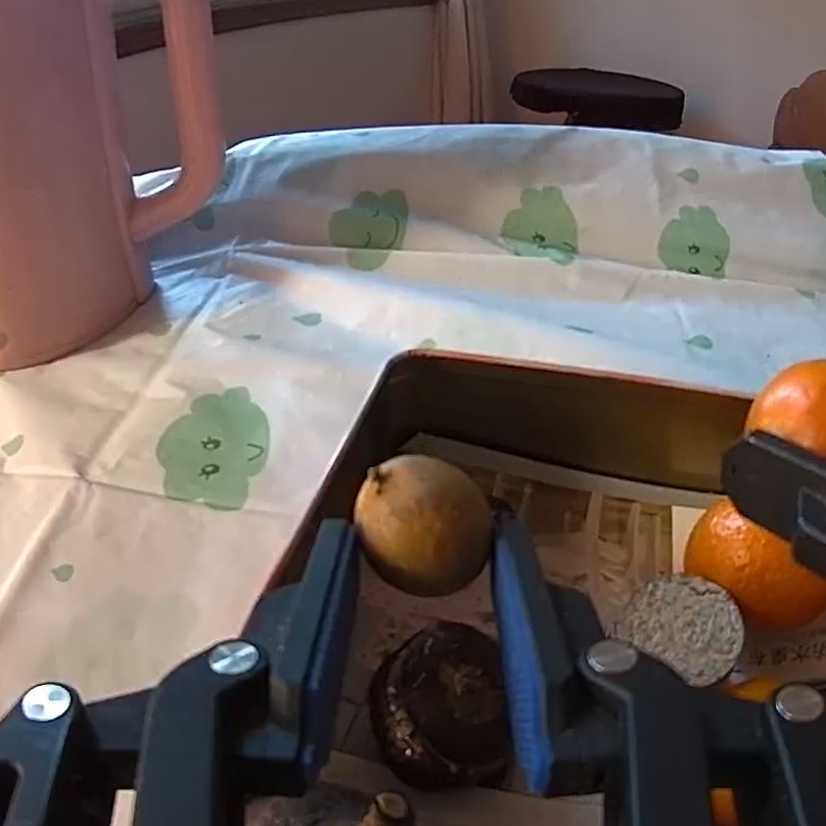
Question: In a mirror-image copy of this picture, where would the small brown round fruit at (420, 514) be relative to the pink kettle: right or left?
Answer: Left.

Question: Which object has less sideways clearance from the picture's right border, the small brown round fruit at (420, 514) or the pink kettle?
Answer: The small brown round fruit.

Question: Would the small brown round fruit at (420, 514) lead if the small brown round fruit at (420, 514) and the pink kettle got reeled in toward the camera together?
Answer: Yes.

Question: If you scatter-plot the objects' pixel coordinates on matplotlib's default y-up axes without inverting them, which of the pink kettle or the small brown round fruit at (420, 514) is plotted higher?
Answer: The small brown round fruit.

